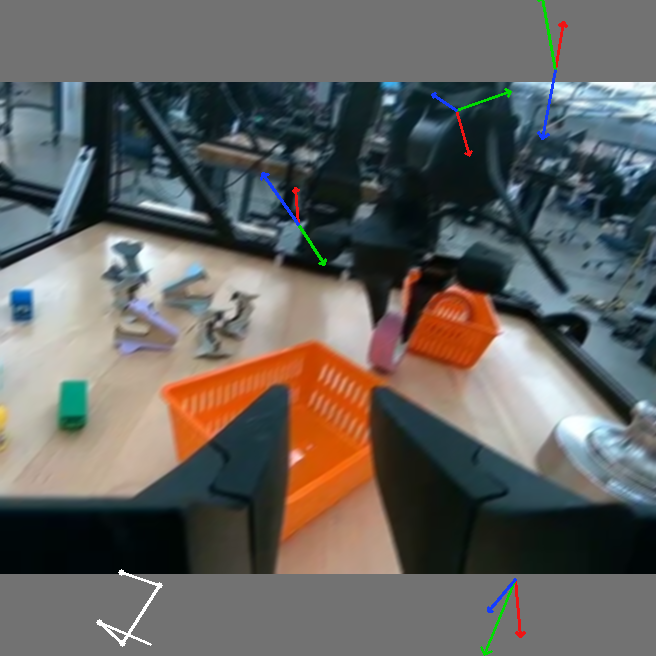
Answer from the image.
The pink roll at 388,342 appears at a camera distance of forty-six centimetres.
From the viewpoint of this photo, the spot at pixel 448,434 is eight centimetres away.
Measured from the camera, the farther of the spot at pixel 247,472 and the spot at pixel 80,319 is the spot at pixel 80,319.
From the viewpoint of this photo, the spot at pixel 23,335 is thirty-eight centimetres away.
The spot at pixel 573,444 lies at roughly thirty-nine centimetres from the camera.
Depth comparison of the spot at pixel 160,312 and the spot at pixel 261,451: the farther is the spot at pixel 160,312.
